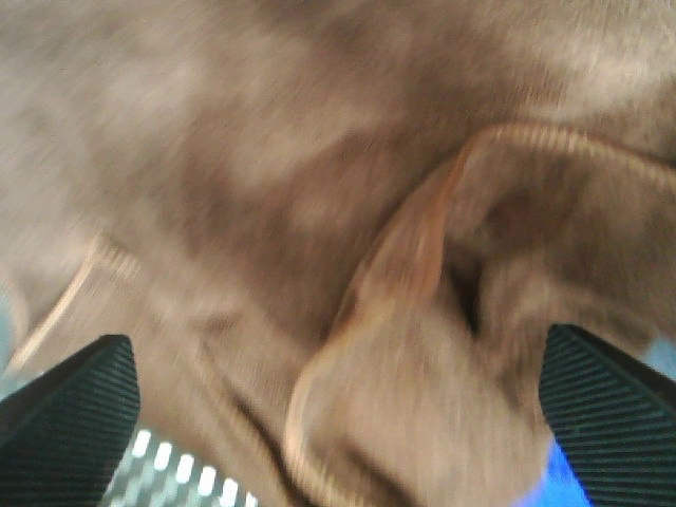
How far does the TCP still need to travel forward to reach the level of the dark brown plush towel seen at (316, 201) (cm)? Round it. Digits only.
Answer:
6
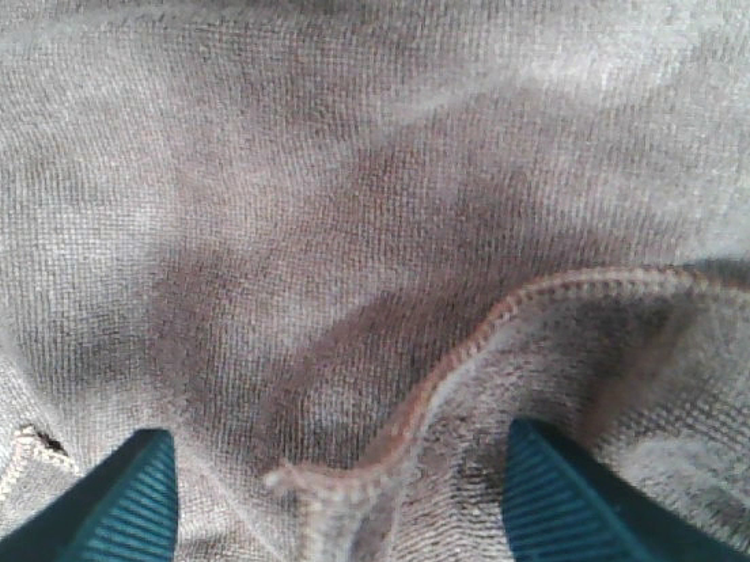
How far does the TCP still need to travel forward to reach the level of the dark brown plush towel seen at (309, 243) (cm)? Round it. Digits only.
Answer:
4
